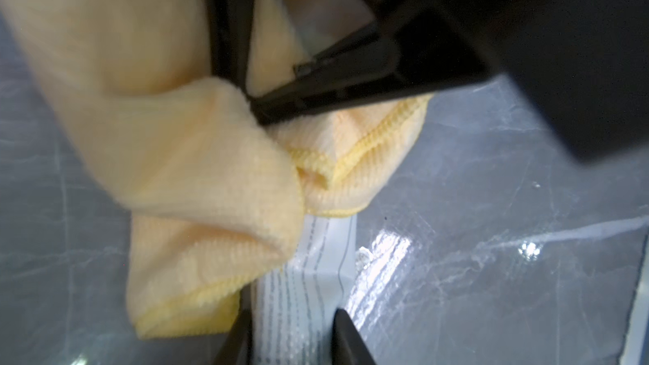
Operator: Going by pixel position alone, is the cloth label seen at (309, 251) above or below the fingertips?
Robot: Above.
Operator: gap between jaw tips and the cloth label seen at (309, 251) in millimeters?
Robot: ~27 millimeters.
